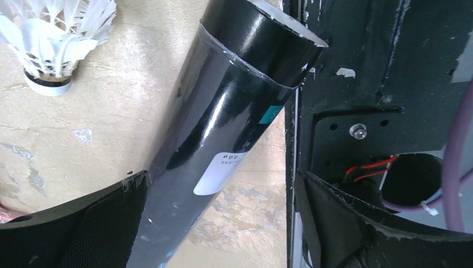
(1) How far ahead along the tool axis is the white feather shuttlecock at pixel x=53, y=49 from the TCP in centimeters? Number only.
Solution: 3.7
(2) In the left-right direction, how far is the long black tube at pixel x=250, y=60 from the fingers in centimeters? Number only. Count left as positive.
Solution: -1.3
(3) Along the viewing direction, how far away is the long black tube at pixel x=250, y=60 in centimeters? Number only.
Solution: 11.2
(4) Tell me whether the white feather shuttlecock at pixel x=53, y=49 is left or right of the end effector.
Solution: left
